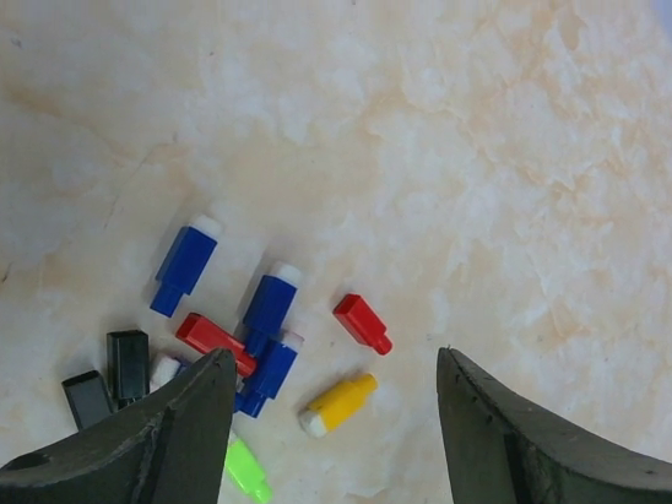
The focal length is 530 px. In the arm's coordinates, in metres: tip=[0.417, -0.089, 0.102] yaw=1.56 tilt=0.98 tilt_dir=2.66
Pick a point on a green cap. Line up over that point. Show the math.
Green cap: pixel (244, 471)
Spot straight below the gripper: (228, 337)
Offset right in the image ≈ 0.008 m
Offset up in the image ≈ -0.057 m
Image right, in the arm's axes = (cos(yaw), sin(yaw)) = (cos(1.56), sin(1.56)) = (0.011, 1.000)
Image up, in the arm's axes = (-sin(yaw), cos(yaw)) = (-1.000, 0.011)
Move = offset right × image right + offset up × image up = 0.008 × (0.011, 1.000) + (-0.057) × (-1.000, 0.011) = (0.057, 0.007) m
Goal = tip + move = (0.417, -0.089) + (0.057, 0.007) = (0.474, -0.082) m
Length of the move = √(0.057² + 0.007²) = 0.057 m
Lined up to begin with (within 0.02 m)? 0.057 ≥ 0.02, so no
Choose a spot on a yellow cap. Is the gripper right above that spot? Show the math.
Yellow cap: pixel (335, 405)
Spot straight below the gripper: (228, 337)
Offset right in the image ≈ 0.053 m
Offset up in the image ≈ -0.035 m
Image right, in the arm's axes = (cos(yaw), sin(yaw)) = (cos(1.56), sin(1.56)) = (0.011, 1.000)
Image up, in the arm's axes = (-sin(yaw), cos(yaw)) = (-1.000, 0.011)
Move = offset right × image right + offset up × image up = 0.053 × (0.011, 1.000) + (-0.035) × (-1.000, 0.011) = (0.036, 0.053) m
Goal = tip + move = (0.417, -0.089) + (0.036, 0.053) = (0.453, -0.036) m
Length of the move = √(0.036² + 0.053²) = 0.064 m
Lined up (within 0.02 m)? 0.064 ≥ 0.02, so no
